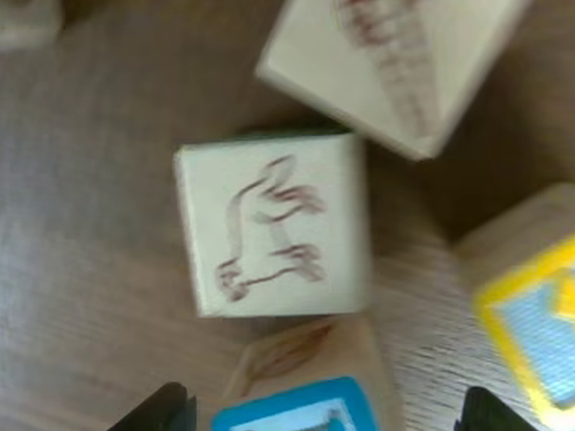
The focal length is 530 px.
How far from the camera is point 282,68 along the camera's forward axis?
0.09 meters

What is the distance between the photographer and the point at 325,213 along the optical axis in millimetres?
89

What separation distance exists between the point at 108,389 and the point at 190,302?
34mm

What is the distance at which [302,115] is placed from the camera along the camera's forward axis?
0.12 meters

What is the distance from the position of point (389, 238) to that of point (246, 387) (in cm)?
4.6

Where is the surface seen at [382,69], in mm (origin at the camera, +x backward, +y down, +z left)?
(-83, -23, -15)

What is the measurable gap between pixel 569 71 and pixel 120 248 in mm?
110

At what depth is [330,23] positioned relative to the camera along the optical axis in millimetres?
83

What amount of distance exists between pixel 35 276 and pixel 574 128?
13.2cm

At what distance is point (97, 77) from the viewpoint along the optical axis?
125mm

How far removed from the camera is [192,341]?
0.14 meters

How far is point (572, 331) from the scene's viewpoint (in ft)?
0.28

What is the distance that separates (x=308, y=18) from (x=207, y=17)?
0.04m

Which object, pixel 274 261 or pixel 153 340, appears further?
pixel 153 340

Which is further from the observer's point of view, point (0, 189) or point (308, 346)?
point (0, 189)

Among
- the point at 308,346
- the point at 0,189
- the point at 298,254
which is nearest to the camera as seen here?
the point at 298,254

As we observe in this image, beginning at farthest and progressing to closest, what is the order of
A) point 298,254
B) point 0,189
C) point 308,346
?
point 0,189 → point 308,346 → point 298,254

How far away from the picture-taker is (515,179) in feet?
0.37

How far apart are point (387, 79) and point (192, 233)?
0.137 ft

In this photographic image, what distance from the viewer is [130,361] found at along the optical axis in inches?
5.45

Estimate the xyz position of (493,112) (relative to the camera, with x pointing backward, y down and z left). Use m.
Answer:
(-0.112, -0.022, -0.045)

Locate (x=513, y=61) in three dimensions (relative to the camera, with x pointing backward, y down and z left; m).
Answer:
(-0.109, -0.033, -0.048)

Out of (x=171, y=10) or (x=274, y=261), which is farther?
(x=171, y=10)
